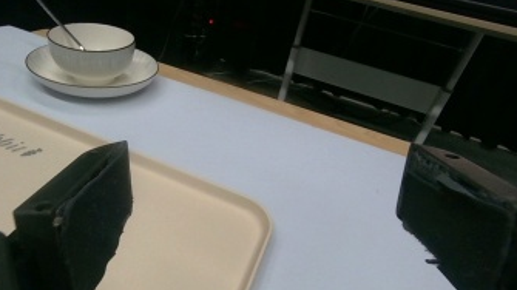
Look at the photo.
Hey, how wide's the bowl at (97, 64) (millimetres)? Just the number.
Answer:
102
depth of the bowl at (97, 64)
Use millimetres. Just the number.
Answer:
432
